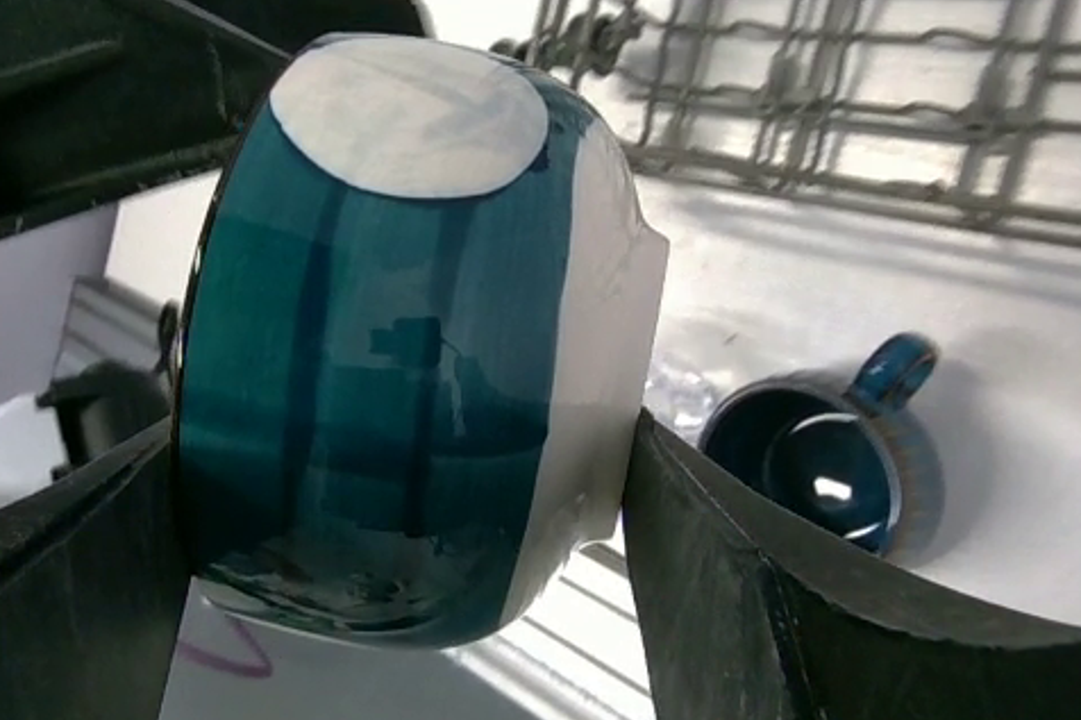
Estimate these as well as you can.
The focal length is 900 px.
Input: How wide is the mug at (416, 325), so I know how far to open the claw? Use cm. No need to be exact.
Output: approximately 7 cm
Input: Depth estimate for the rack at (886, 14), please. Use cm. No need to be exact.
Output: approximately 36 cm
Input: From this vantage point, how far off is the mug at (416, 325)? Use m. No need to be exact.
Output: approximately 0.11 m
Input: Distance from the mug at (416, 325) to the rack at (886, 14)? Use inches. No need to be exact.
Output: approximately 13 in
